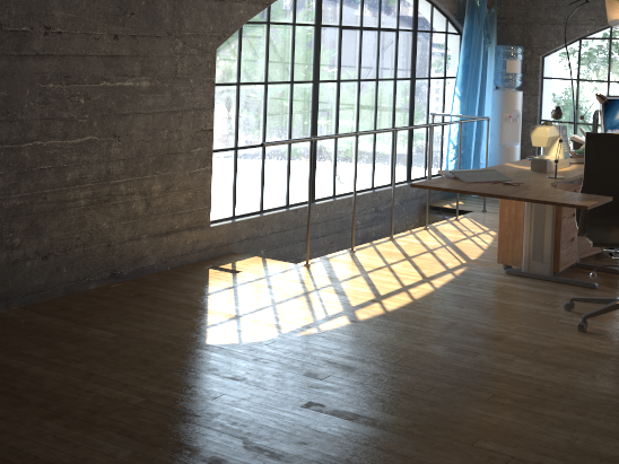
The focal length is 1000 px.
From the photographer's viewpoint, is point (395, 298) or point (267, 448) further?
point (395, 298)

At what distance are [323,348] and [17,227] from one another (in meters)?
1.76

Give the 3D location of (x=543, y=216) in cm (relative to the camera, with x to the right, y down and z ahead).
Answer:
(148, -10, 632)

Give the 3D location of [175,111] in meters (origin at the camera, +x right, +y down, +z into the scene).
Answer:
(-0.83, -0.75, 6.22)

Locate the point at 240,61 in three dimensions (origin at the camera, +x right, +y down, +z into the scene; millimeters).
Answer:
(-477, -1157, 6744)

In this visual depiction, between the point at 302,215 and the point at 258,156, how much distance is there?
95.7 feet

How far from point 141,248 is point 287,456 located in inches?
107

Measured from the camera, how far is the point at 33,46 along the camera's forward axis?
17.2 ft

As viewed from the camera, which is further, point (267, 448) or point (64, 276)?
point (64, 276)

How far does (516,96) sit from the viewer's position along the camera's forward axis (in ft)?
31.5

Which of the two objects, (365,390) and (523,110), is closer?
(365,390)

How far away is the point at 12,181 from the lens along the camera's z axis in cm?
529

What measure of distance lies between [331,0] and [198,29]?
1278 inches

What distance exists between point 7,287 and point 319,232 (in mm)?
2902

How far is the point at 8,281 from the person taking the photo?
5.38m

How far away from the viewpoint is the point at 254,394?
4296 millimetres

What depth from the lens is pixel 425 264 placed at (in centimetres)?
672

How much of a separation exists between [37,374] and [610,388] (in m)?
2.48

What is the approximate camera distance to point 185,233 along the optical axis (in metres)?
6.48

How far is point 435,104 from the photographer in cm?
3721

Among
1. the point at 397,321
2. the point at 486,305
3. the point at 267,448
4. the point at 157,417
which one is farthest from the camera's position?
the point at 486,305

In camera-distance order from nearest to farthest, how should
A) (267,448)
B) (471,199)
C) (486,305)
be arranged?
(267,448), (486,305), (471,199)

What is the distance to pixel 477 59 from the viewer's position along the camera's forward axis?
9.19 meters
